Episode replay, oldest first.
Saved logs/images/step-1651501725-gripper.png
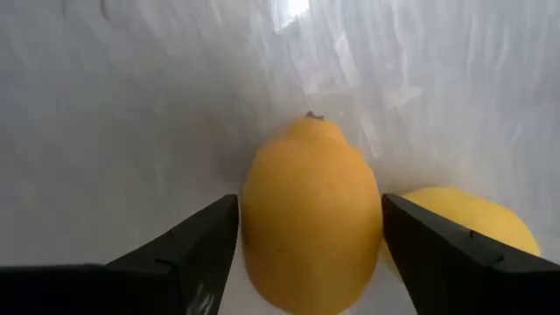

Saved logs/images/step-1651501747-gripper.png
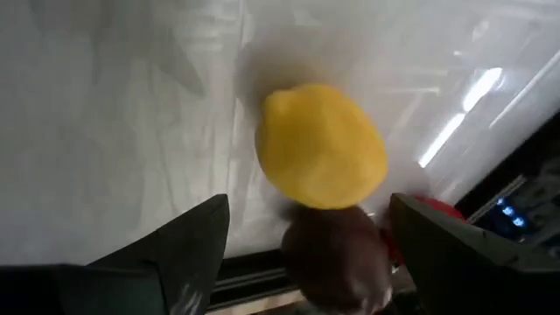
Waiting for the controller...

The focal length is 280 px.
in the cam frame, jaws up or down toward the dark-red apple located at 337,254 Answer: Down.
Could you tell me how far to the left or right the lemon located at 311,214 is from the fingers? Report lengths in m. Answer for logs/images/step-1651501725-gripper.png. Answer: Left 0.003 m.
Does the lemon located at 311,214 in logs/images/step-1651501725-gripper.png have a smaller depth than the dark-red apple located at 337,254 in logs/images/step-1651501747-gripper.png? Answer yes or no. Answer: Yes.
